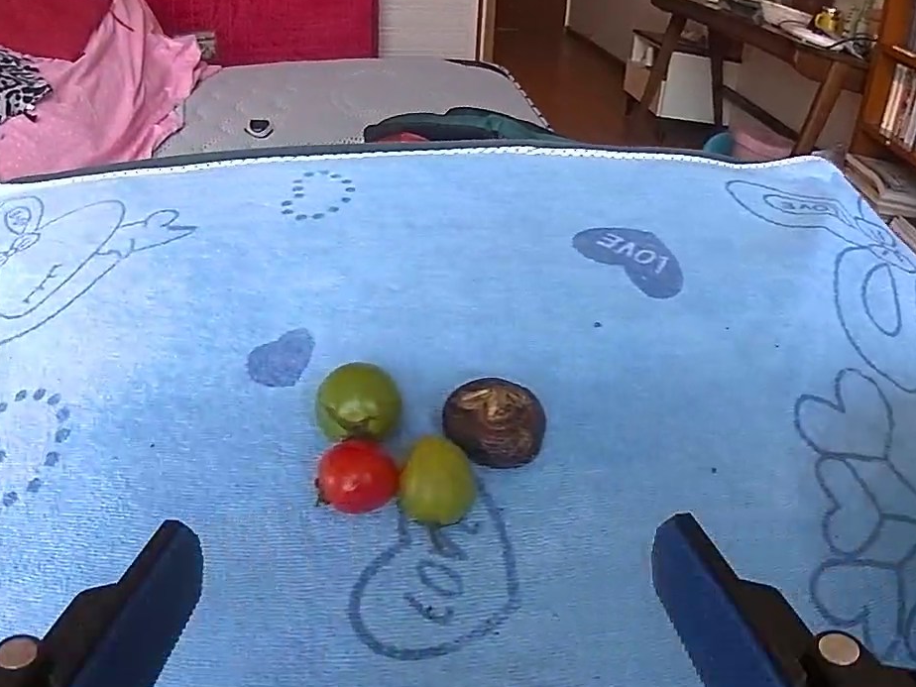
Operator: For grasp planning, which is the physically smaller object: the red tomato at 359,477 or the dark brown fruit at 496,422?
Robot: the red tomato
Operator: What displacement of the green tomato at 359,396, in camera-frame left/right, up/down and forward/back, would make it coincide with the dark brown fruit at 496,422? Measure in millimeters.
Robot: right: 52mm, down: 10mm, forward: 1mm
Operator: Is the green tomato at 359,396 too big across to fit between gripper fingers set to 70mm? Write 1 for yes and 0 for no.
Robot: 0
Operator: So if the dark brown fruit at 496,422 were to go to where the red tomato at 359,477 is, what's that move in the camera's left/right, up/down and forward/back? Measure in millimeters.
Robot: left: 51mm, down: 17mm, back: 19mm
